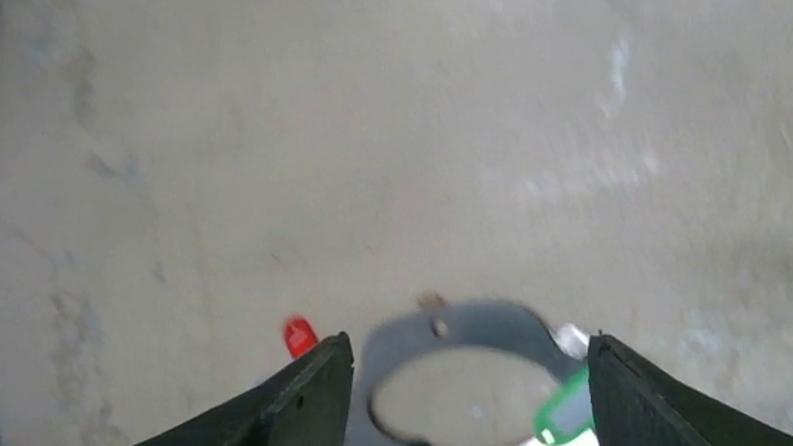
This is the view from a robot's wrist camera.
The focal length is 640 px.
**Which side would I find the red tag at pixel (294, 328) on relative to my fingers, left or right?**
left

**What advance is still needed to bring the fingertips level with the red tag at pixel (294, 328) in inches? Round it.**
5

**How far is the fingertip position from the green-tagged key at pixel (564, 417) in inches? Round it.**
5

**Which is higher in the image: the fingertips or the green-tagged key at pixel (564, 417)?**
the fingertips

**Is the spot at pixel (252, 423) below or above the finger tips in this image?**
below

